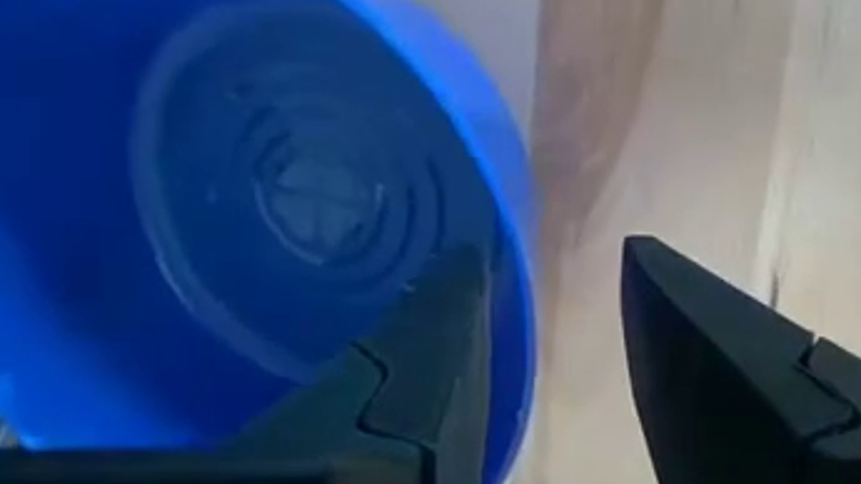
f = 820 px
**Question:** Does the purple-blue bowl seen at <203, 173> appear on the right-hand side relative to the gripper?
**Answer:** no

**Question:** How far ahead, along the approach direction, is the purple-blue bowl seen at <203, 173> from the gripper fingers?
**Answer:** about 7.1 centimeters

